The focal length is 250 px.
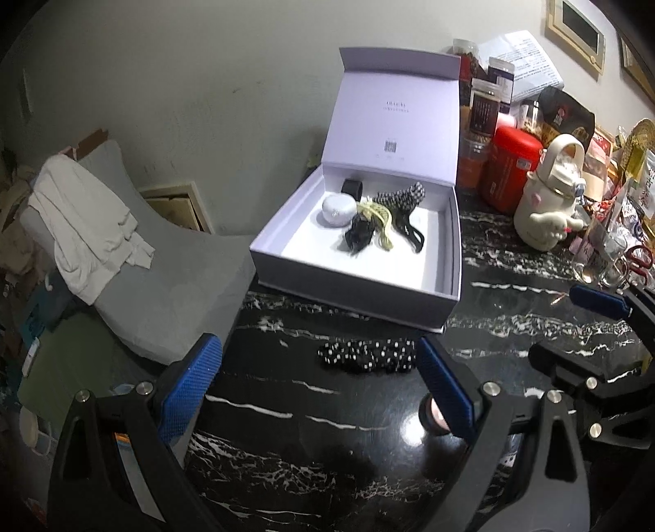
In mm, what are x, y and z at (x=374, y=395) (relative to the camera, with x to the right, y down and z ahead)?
(51, 124, 206)

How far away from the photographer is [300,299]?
0.951ft

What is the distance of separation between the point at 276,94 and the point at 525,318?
68.0 centimetres

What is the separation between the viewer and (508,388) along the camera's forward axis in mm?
182

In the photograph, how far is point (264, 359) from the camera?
24.0 cm

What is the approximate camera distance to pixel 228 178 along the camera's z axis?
733mm

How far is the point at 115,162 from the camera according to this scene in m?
0.583

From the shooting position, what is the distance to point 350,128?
38.8 centimetres

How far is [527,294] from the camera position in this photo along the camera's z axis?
0.843 feet

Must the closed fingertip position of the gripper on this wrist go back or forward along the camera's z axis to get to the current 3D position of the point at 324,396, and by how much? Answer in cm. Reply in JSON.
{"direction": "forward", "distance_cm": 7.9}

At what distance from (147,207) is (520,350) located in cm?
101.5

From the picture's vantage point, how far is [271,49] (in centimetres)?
43.2

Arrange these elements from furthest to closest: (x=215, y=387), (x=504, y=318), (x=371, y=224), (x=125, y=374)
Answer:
(x=125, y=374) > (x=371, y=224) > (x=504, y=318) > (x=215, y=387)

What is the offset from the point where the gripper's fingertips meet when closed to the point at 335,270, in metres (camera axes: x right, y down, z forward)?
(0.016, -0.027, 0.109)

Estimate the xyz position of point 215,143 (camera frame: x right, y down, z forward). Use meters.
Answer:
(-0.312, -0.358, 0.647)

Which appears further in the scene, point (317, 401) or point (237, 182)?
point (237, 182)

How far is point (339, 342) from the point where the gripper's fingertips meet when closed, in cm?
12.9

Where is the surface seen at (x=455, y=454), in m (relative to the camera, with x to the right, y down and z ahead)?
(0.123, 0.173, 0.151)

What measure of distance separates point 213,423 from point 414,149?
0.456 metres

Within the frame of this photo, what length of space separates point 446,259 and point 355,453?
25.0 centimetres

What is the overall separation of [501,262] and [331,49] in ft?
1.818

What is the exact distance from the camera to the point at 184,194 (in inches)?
31.25

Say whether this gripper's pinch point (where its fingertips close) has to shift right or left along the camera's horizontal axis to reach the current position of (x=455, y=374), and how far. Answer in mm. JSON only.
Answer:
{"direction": "right", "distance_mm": 50}

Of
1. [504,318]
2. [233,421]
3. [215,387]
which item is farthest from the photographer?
[504,318]

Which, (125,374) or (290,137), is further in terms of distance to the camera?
(125,374)

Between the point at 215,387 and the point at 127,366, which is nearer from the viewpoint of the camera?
the point at 215,387

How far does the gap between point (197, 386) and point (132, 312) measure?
0.696m
